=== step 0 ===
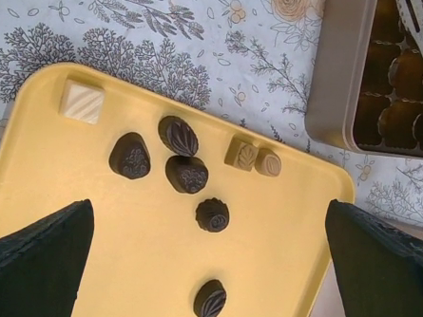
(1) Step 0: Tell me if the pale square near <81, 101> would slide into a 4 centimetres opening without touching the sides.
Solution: yes
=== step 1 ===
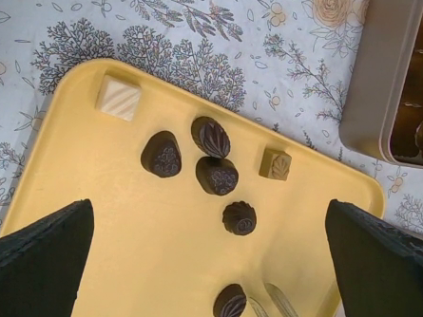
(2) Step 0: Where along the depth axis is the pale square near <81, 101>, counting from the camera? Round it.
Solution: The pale square near <81, 101> lies at roughly 27 centimetres from the camera.
